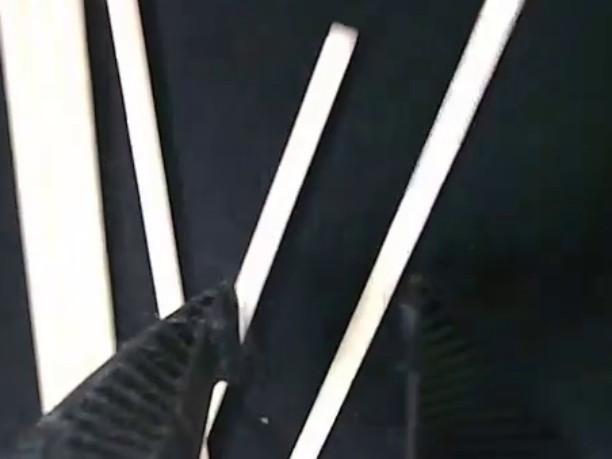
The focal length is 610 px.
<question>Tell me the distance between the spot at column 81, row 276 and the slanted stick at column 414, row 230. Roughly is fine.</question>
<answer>about 7 centimetres</answer>
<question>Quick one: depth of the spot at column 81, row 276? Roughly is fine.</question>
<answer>about 13 centimetres</answer>
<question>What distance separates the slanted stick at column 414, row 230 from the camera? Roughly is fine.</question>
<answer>about 14 centimetres</answer>
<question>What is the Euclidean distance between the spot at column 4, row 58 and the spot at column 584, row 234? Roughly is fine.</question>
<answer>about 13 centimetres</answer>
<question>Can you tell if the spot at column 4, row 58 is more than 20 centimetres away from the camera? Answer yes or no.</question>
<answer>no</answer>
